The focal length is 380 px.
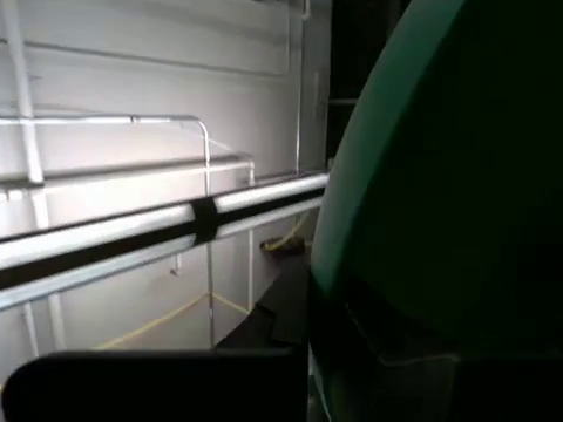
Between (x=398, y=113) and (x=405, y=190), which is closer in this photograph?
(x=398, y=113)

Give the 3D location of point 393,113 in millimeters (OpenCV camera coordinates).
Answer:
(20, -18, 69)

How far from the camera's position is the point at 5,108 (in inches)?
60.69

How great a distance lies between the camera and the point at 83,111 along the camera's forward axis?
174.0 cm

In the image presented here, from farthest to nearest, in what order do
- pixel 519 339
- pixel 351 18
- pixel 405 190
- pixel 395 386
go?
pixel 351 18, pixel 519 339, pixel 405 190, pixel 395 386

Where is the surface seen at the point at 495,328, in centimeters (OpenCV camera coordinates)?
(7.9, 4.3, 13.9)

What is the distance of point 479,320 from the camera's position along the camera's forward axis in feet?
0.45

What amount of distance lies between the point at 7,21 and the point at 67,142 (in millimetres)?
508

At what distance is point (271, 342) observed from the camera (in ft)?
0.20

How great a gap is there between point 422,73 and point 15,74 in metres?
1.93

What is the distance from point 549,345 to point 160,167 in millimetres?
2058

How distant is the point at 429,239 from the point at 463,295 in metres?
0.03

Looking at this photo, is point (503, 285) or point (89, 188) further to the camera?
point (89, 188)

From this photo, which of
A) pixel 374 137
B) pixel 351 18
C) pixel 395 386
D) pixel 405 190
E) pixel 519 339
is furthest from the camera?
pixel 351 18

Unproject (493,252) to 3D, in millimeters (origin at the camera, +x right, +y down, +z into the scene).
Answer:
(71, 14, 128)

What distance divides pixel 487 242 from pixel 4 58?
75.67 inches

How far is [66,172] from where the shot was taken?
5.679 feet

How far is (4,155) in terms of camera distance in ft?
5.12

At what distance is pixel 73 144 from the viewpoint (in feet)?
5.69

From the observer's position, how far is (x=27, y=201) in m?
1.62

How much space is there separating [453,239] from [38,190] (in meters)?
1.89

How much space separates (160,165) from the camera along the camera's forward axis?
203.9 centimetres

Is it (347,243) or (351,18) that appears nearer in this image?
(347,243)
